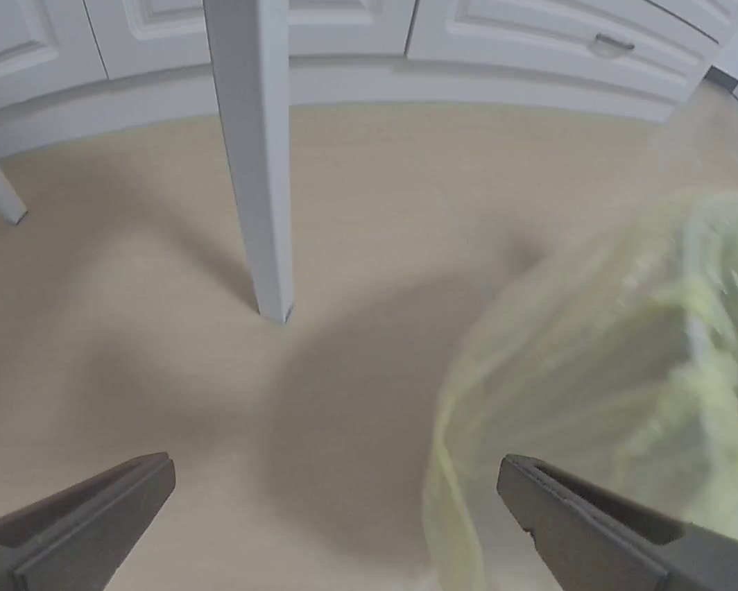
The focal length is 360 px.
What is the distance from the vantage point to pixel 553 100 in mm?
605

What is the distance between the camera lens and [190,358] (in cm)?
29.2

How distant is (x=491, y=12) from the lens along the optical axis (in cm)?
41.4

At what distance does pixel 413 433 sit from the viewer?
0.971 feet

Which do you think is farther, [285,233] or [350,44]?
[350,44]

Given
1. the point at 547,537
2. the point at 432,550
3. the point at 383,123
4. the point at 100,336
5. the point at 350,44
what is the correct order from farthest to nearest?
the point at 383,123 → the point at 350,44 → the point at 100,336 → the point at 432,550 → the point at 547,537

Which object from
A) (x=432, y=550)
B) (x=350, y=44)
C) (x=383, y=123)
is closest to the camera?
(x=432, y=550)

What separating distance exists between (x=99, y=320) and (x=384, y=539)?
0.320m

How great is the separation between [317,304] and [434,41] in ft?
1.337

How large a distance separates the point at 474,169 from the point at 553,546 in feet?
1.588

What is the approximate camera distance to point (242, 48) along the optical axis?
0.112 metres

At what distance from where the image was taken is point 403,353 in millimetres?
330

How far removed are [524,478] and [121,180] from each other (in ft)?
1.611

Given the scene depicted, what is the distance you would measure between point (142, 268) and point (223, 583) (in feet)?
0.975

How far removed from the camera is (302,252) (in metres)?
0.367

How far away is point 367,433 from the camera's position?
289 millimetres

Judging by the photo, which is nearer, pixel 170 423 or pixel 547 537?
pixel 547 537

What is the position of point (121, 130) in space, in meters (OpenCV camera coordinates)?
(-0.353, -0.239, 0.416)

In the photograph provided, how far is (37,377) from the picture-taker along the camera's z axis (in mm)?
250

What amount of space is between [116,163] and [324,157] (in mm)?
278

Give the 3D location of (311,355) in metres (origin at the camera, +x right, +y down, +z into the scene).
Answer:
(-0.050, 0.053, 0.314)

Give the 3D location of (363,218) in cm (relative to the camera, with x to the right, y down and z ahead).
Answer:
(-0.6, -8.8, 40.2)

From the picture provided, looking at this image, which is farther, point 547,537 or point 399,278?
point 399,278
